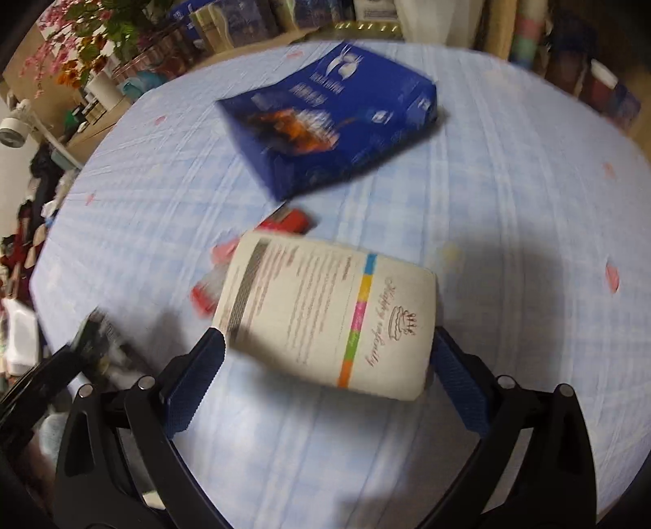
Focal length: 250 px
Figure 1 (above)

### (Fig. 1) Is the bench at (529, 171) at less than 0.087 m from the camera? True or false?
False.

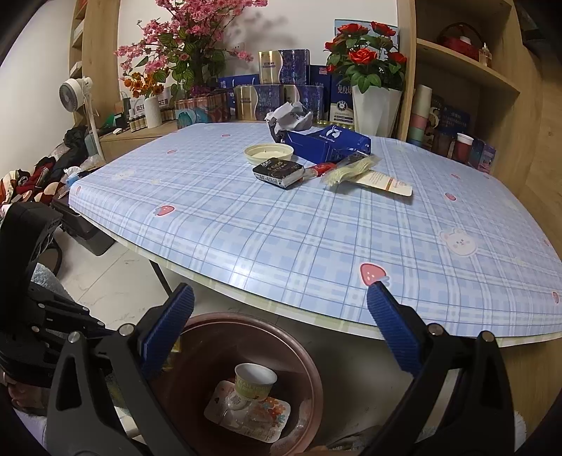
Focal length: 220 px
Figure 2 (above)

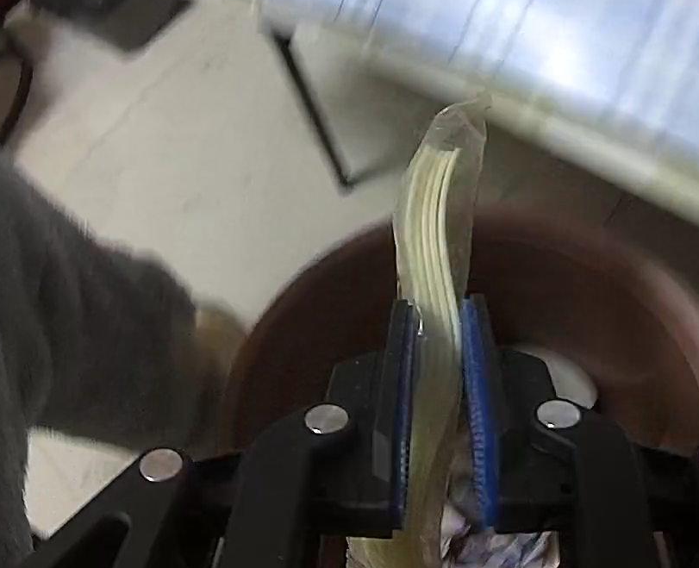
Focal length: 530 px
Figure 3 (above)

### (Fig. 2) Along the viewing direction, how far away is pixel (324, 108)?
I'd say 0.812 m.

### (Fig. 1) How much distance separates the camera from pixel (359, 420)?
It's 0.104 m away.

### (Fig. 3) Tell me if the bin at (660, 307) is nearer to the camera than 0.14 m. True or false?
False.

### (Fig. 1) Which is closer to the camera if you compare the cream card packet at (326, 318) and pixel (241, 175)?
Looks like the cream card packet at (326, 318).

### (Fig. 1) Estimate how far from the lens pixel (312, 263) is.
0.114 m.

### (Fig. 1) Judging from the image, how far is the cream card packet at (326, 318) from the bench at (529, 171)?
Roughly 0.193 m in a straight line.

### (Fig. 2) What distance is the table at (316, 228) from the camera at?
Around 0.229 m.

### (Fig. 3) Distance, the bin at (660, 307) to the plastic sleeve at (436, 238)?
That's roughly 0.169 m.

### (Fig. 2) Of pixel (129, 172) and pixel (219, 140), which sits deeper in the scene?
That would be pixel (219, 140).

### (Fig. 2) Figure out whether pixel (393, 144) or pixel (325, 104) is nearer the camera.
Pixel (393, 144) is closest.

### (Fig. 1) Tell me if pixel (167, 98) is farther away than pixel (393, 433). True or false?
True.

